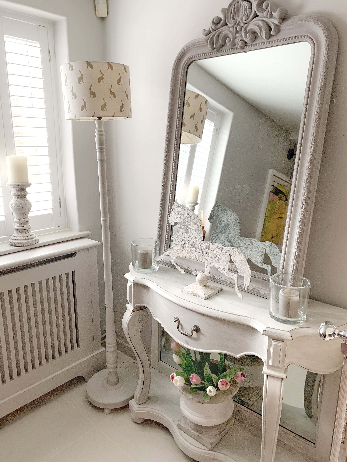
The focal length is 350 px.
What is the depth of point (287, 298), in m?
1.14
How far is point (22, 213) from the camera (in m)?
1.73
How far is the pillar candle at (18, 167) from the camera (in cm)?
175.4
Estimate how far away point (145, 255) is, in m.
1.59
